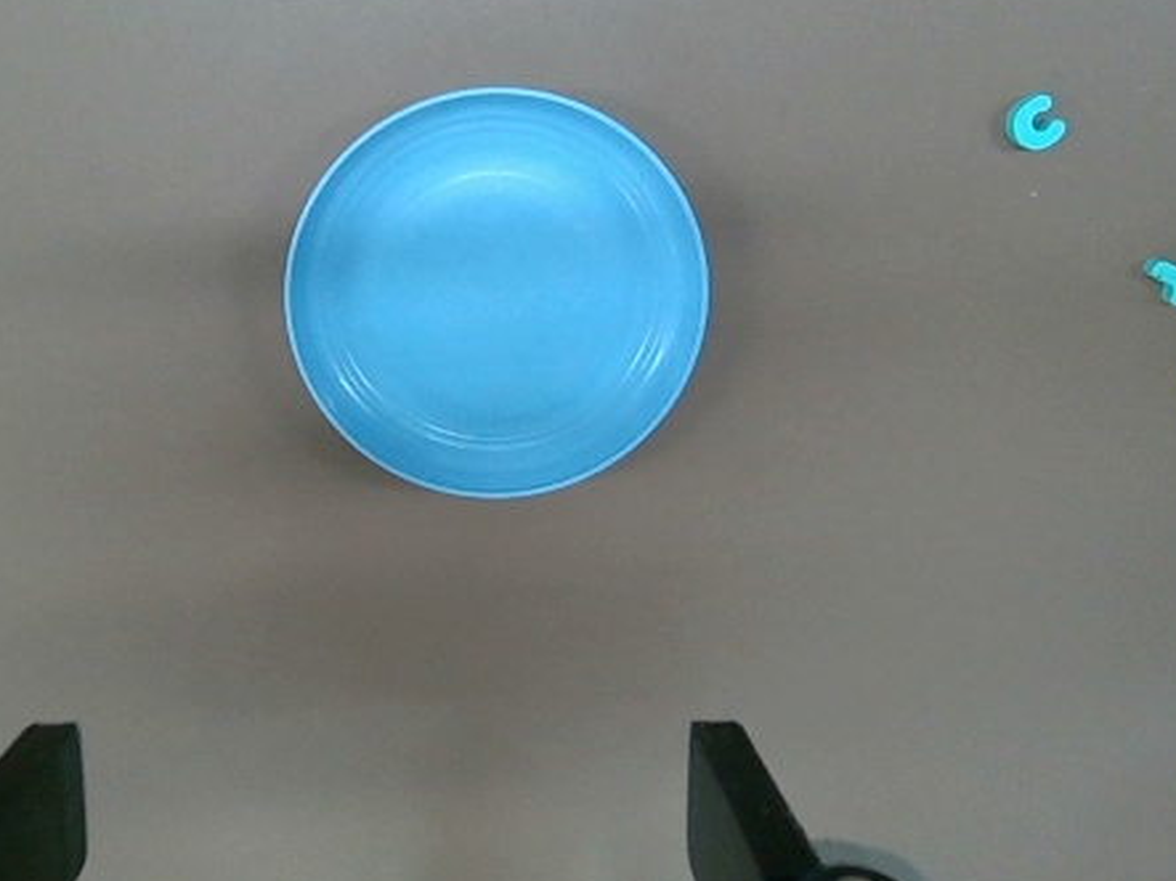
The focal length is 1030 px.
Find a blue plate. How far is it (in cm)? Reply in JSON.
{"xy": [495, 264], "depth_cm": 49.5}
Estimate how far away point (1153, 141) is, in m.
0.484
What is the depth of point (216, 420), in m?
0.523
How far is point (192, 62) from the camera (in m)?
0.471
